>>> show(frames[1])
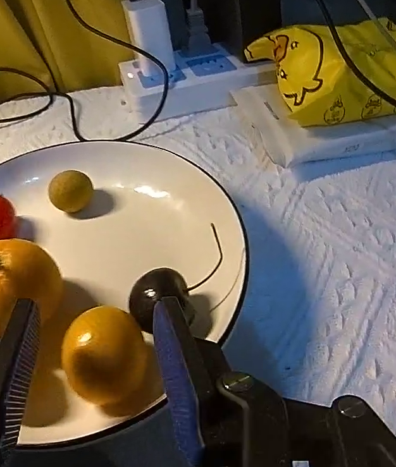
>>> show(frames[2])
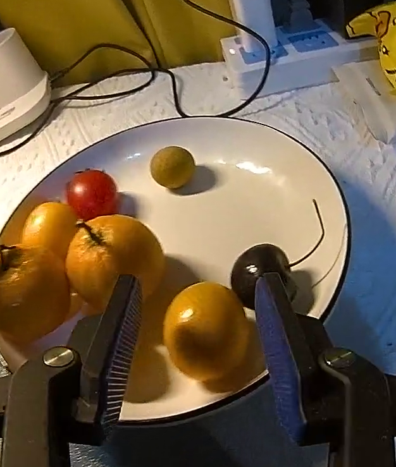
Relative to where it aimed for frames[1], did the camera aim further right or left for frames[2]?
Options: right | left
left
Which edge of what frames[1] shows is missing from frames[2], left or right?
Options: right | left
right
